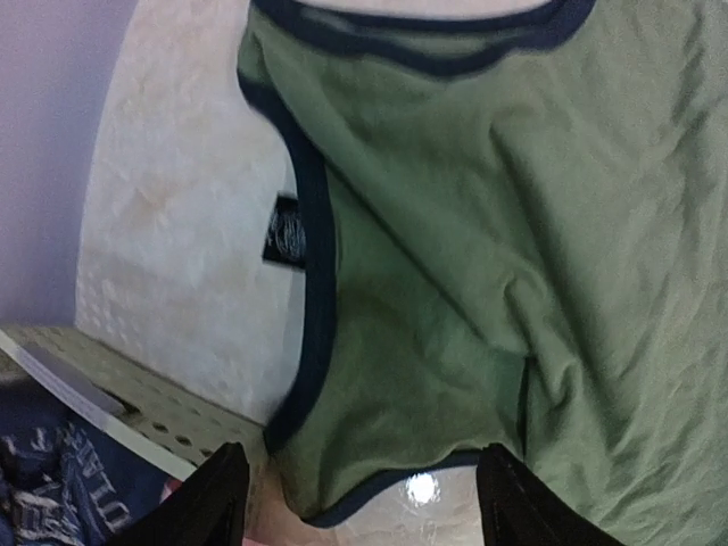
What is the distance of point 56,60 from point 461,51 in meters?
0.319

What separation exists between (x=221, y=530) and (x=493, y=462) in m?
0.069

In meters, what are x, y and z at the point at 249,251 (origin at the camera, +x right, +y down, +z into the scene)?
(-0.064, -0.009, 0.214)

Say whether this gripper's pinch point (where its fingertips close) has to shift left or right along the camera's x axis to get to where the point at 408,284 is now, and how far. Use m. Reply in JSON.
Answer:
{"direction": "right", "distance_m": 0.024}

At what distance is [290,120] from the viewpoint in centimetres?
20.6

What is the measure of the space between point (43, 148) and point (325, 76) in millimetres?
246

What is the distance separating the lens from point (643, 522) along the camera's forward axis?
0.165m

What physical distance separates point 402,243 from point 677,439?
0.215 metres

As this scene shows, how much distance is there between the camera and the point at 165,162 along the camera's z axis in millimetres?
226

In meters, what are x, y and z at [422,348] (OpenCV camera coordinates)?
(0.031, 0.042, 0.194)

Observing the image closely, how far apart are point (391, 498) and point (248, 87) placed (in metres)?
0.263

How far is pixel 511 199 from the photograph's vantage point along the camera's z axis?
183 millimetres

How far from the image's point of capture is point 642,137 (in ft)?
0.585

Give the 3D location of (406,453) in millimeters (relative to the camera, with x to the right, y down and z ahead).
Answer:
(24, 99, 188)

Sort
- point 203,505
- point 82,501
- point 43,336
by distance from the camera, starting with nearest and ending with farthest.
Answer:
1. point 203,505
2. point 82,501
3. point 43,336

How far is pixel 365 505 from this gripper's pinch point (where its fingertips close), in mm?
139

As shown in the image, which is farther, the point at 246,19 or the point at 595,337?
the point at 246,19

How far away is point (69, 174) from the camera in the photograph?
0.244m

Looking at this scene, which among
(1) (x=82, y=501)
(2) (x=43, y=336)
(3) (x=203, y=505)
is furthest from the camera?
(2) (x=43, y=336)

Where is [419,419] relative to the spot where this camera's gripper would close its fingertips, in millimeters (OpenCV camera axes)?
(30, 27, 98)

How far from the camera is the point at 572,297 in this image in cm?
17.5

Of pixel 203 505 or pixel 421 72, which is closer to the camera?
pixel 203 505

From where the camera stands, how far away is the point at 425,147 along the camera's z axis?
0.187 m

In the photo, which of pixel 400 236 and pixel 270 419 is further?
pixel 270 419

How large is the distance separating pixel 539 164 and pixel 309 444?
0.636 ft

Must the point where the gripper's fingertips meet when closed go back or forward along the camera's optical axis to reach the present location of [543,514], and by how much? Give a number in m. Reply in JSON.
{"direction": "back", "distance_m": 0.035}

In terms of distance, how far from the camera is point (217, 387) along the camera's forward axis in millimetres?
216
